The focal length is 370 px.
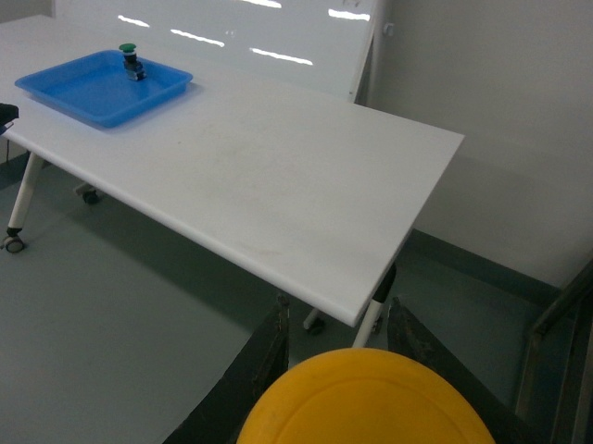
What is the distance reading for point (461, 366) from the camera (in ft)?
0.24

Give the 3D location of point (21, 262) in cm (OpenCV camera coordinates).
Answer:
(-108.6, 12.3, 142.9)

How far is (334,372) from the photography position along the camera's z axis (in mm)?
68

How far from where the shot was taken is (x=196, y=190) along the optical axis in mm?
591

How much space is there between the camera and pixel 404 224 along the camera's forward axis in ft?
1.78

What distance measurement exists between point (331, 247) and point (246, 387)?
1.450 ft

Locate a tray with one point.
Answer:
(97,88)

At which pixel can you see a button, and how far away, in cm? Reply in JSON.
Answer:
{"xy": [130, 61], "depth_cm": 84.7}

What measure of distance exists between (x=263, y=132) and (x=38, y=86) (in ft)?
1.81

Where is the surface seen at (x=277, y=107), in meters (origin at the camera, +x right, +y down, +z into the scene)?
(-0.051, -0.264, 0.791)

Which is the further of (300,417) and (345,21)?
(345,21)

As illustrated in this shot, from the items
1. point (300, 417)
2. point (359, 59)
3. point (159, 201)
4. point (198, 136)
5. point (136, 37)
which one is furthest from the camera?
point (136, 37)

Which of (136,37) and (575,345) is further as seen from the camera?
(136,37)

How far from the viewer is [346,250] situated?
0.50 m

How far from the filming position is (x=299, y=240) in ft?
1.68

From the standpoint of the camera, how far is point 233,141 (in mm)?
696

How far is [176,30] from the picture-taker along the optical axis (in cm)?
101.1

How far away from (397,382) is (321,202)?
51.3 cm

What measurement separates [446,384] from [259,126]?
719mm
